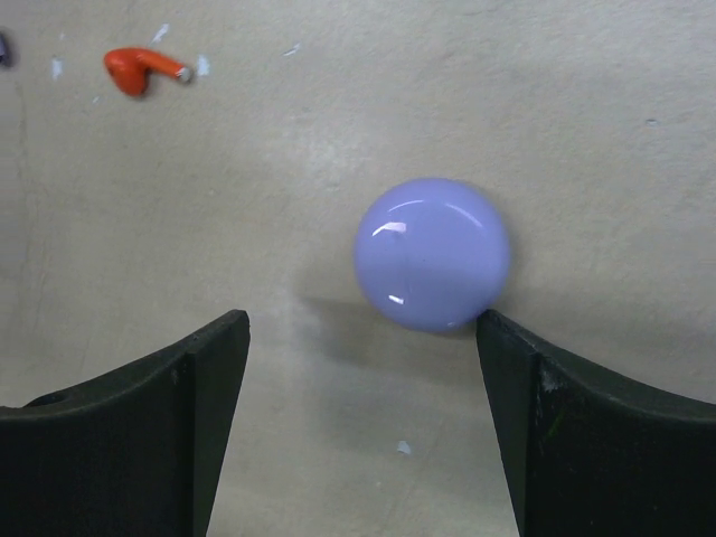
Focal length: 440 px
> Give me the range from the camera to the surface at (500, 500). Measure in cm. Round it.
16 centimeters
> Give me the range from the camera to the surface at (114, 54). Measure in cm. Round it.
16 centimeters
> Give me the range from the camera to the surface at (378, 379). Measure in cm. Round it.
17 centimeters
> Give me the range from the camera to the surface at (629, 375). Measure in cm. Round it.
14 centimeters
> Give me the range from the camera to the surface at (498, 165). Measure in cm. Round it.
14 centimeters
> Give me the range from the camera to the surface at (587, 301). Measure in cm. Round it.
14 centimeters
